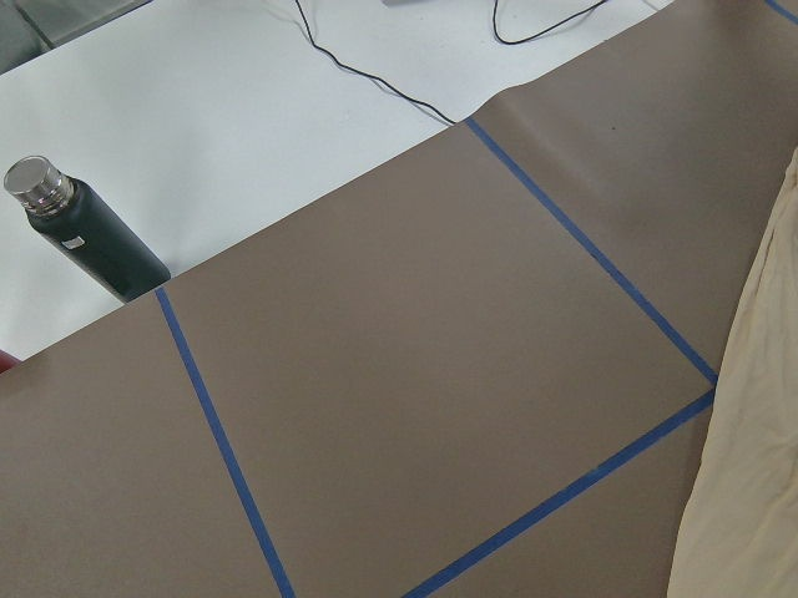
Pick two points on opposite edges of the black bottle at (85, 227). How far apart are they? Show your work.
Actual size ≈ 6.7 cm
Endpoints: (61, 252), (107, 206)
Apparent size = sqrt((107 - 61)^2 + (252 - 206)^2) = 65 px
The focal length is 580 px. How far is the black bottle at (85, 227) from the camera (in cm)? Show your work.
Depth = focal length * actual size / apparent size = 580 * 6.7 / 65 = 59.8 cm
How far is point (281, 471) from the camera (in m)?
0.52
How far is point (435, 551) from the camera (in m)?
0.47
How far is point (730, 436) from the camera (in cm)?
47.5
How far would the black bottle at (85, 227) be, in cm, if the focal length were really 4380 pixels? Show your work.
Depth = focal length * actual size / apparent size = 4380 * 6.7 / 65 = 451.5 cm
